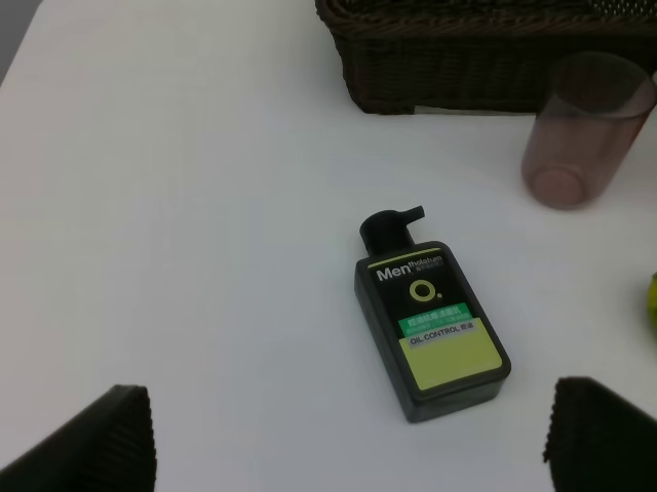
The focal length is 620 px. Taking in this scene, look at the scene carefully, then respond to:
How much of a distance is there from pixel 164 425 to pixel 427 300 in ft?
0.58

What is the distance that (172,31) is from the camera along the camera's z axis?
62.1cm

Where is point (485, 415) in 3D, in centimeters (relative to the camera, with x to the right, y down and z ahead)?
(9.3, 10.3, 38.4)

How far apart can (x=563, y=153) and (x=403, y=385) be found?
0.20 metres

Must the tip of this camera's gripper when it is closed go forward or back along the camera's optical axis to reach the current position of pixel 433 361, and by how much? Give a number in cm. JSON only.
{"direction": "forward", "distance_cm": 24.1}

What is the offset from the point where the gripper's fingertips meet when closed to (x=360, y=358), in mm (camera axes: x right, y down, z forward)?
(14, 42, 283)

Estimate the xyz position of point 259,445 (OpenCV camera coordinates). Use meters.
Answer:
(-0.044, 0.117, 0.372)

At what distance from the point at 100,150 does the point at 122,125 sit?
0.03m

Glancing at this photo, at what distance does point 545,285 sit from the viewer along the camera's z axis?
443 millimetres

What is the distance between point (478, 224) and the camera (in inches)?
18.73

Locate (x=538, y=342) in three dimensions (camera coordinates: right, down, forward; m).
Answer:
(0.136, 0.063, 0.416)

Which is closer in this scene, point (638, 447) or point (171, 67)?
point (638, 447)

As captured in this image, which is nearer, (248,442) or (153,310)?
(248,442)

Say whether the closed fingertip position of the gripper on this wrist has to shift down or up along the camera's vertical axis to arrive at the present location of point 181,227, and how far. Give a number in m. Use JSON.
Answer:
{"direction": "up", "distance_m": 0.046}

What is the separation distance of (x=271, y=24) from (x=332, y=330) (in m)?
0.36

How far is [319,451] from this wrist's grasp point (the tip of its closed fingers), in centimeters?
26.2

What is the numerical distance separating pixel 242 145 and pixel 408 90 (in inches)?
5.72

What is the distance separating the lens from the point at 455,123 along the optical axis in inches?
21.43

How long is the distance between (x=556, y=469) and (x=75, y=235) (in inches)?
16.57

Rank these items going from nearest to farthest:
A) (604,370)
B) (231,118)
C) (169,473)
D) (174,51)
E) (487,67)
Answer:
1. (169,473)
2. (604,370)
3. (487,67)
4. (231,118)
5. (174,51)

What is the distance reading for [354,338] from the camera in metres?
0.42

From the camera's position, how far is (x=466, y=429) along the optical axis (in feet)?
1.24

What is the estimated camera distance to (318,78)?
580 millimetres

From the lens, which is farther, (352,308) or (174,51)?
(174,51)

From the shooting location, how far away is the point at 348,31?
0.46 meters

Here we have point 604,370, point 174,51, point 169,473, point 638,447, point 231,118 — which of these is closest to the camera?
point 638,447

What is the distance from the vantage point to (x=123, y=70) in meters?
0.58
